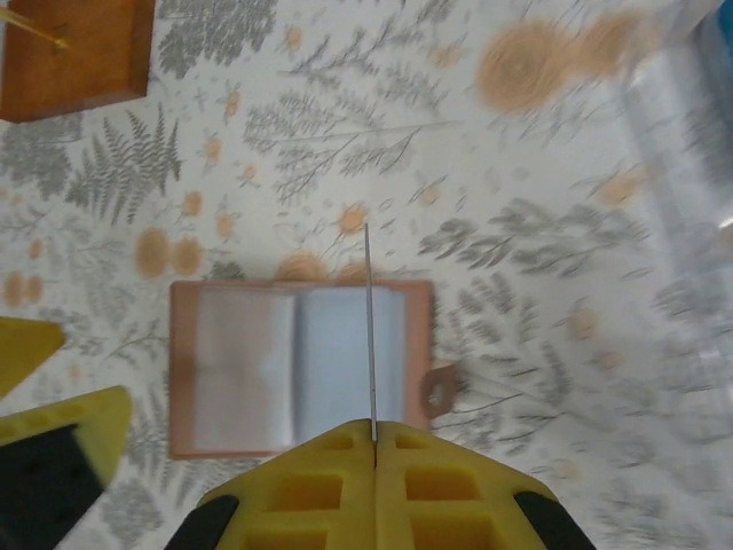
Operator: Give me the direct distance from point column 469, row 207 to point column 46, row 495. (in cm)
Robot: 22.1 cm.
Operator: Estimate the camera's range to point column 594, row 311. (in cm)
Robot: 20.2 cm.
Operator: Tell me which of point column 589, row 179 and point column 46, row 495 sits nearer to the lens.
Robot: Point column 46, row 495.
Operator: Out of point column 469, row 207 and point column 312, row 91, which is closer in?
Robot: Point column 469, row 207.
Operator: Find the depth of point column 606, row 346. (in cm)
Robot: 19.9 cm.
